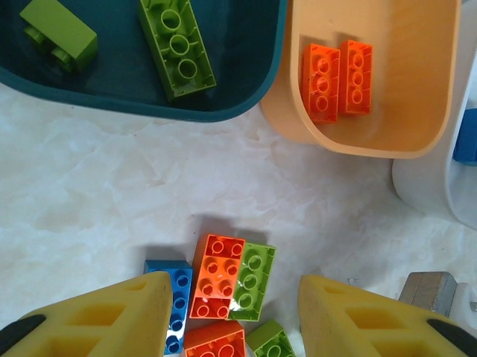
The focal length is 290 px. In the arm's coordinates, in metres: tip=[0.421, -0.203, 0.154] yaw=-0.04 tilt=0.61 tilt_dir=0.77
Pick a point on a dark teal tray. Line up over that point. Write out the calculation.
Dark teal tray: pixel (250, 100)
Going straight down, the gripper lands at: (154, 222)
Offset right in the picture ~ 0.041 m
Offset up in the picture ~ 0.079 m
Picture right, in the arm's axes = (cos(yaw), sin(yaw)) = (cos(-0.04), sin(-0.04)) = (0.999, -0.040)
Picture up, in the arm's axes = (-sin(yaw), cos(yaw)) = (0.040, 0.999)
Move = offset right * picture right + offset up * picture up = 0.041 * (0.999, -0.040) + 0.079 * (0.040, 0.999) = (0.044, 0.077) m
Target = tip + move = (0.421, -0.203) + (0.044, 0.077) = (0.465, -0.126) m
Length of the move = sqrt(0.044**2 + 0.077**2) = 0.089 m
Lined up before moving (within 0.02 m)? 0.089 >= 0.02, so no
